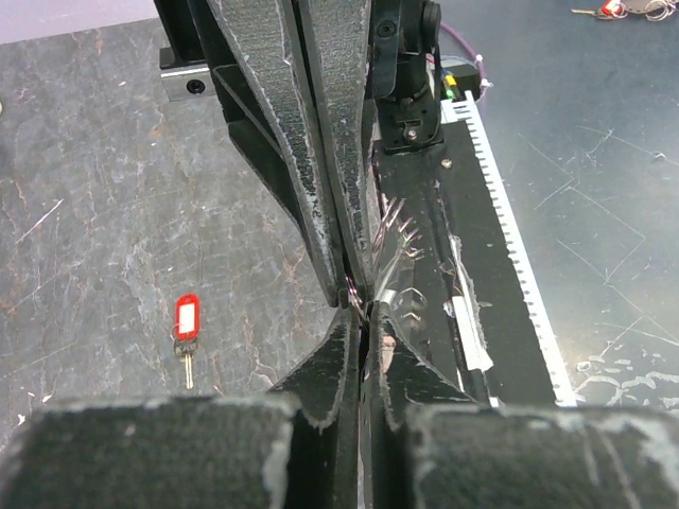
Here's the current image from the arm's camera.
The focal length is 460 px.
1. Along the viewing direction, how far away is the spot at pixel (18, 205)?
570 millimeters
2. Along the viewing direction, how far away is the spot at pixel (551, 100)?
521 millimeters
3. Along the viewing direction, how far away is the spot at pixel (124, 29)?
734 millimeters
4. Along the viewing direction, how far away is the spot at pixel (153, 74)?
663 millimeters
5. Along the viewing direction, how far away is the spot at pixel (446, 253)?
443 millimeters
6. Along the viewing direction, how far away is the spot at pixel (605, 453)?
30 millimeters
